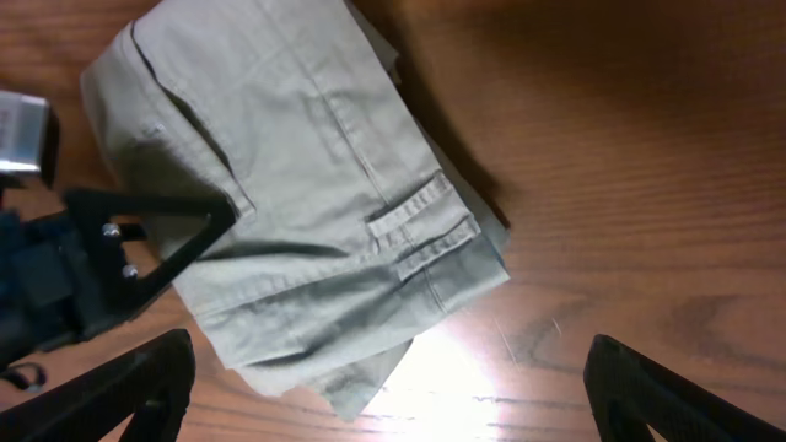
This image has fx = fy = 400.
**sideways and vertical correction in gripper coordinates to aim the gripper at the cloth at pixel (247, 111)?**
8.0cm to the left; 3.4cm up

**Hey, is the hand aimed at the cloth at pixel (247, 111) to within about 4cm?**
No

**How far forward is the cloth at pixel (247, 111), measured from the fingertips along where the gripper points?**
15.5cm

